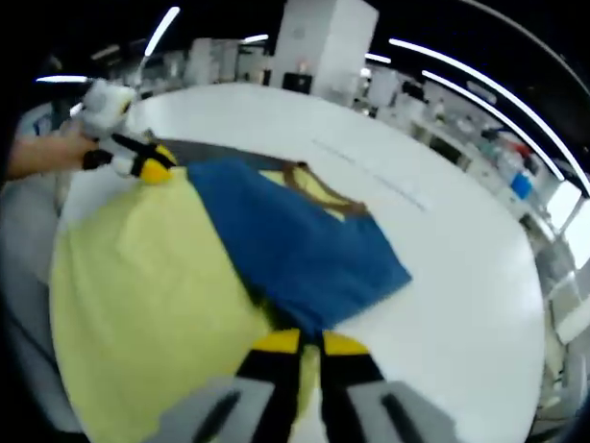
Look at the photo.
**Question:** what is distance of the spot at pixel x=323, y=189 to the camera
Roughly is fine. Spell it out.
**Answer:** Two hundred eighty-six millimetres.

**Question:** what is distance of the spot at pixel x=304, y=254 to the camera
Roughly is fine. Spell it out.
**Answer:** One hundred ninety-two millimetres.

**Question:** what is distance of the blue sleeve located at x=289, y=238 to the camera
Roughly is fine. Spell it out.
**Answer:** Two hundred six millimetres.

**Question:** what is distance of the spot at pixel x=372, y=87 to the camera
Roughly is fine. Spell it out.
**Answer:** One thousand eight hundred sixty-six millimetres.

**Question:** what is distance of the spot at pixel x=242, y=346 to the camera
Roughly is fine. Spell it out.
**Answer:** One hundred twenty-six millimetres.

